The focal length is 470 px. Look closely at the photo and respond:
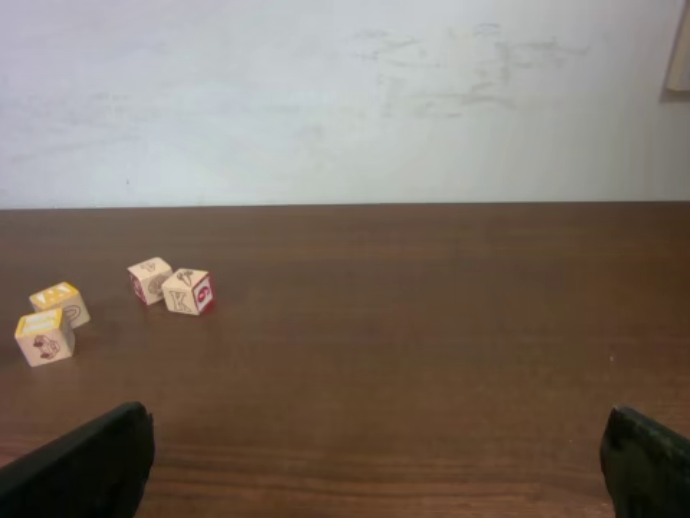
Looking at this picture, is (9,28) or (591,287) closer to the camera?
(591,287)

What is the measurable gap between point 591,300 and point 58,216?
0.658m

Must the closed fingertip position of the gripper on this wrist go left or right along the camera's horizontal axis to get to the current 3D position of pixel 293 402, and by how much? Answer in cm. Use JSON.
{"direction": "left", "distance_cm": 4.1}

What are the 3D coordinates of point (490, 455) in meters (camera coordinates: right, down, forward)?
(0.090, 0.121, 0.281)

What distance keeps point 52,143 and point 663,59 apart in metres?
0.750

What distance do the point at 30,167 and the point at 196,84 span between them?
0.270 metres

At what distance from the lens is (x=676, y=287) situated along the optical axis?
42.0 cm

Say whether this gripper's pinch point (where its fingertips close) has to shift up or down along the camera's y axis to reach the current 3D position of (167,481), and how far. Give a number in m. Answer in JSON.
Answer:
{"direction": "down", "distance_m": 0.097}

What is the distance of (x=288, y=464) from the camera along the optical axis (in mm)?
287

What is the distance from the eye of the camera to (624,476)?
84 millimetres

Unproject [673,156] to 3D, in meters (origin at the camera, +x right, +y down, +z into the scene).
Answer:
(0.404, -0.127, 0.544)

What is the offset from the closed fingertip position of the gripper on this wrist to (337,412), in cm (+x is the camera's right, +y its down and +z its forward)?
(-1.1, 7.0, 22.6)

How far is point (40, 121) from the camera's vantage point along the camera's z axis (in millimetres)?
615

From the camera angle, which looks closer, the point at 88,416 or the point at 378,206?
the point at 88,416

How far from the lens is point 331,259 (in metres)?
0.504

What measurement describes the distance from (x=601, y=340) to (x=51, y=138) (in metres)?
0.682

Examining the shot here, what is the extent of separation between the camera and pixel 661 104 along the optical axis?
0.514 metres

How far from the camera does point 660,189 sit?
1.862 feet

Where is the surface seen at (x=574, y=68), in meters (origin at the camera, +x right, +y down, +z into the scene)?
(0.260, -0.216, 0.508)

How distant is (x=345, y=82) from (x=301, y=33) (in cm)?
7.2

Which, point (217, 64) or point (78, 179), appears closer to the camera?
point (217, 64)

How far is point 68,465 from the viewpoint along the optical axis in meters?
0.073

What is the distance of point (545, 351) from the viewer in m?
0.358

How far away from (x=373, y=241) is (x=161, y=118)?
1.018 ft

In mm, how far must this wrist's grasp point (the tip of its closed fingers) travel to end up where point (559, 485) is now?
225

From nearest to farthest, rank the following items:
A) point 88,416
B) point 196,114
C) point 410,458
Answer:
point 410,458 < point 88,416 < point 196,114

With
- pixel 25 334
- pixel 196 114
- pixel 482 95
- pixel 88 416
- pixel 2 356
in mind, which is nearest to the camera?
pixel 88 416
